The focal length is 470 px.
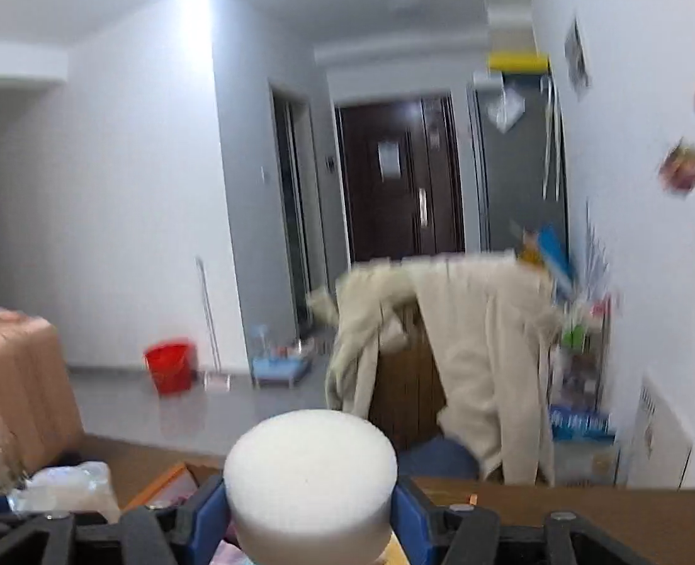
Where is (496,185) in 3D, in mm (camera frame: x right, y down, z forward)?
(904, -617, 2736)

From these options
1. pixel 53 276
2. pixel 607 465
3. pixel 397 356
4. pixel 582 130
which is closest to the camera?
pixel 397 356

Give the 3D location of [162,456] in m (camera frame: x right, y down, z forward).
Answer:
(-0.282, 0.257, 0.637)

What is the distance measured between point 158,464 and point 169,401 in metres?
2.347

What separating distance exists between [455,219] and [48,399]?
4.279m

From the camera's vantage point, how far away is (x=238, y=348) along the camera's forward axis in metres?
2.919

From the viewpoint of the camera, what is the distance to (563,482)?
1316 mm

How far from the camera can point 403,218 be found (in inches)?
183.84

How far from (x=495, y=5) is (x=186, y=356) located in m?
3.351

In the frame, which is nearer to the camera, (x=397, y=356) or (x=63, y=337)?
(x=397, y=356)

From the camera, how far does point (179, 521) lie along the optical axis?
0.295 feet

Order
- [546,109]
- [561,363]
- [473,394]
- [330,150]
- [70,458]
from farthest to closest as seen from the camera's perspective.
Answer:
[330,150] > [546,109] > [561,363] > [473,394] > [70,458]

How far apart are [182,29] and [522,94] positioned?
2.110 meters

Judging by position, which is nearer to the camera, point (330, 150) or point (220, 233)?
point (220, 233)

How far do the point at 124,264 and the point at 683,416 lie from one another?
10.568ft

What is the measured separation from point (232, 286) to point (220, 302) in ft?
0.460

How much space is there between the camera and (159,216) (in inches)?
113.49

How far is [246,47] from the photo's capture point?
9.852 feet

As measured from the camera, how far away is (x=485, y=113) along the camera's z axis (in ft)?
8.697

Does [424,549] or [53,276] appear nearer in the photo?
[424,549]

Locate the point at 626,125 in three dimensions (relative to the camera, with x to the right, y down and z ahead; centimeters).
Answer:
(90.2, -55.4, 127.5)

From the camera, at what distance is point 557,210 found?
2.634 meters

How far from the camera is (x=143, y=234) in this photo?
9.639 ft
